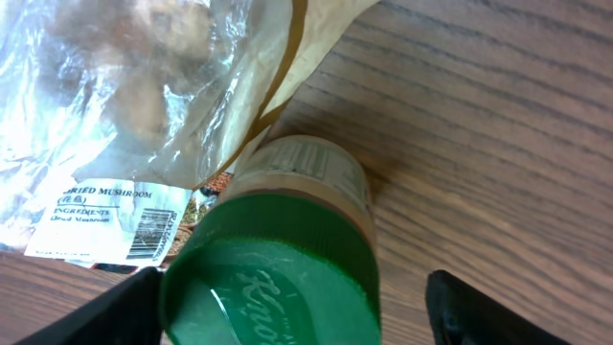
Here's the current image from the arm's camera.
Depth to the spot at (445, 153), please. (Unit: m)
About 0.145m

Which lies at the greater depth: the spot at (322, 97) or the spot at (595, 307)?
The spot at (595, 307)

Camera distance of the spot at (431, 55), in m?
About 0.129m

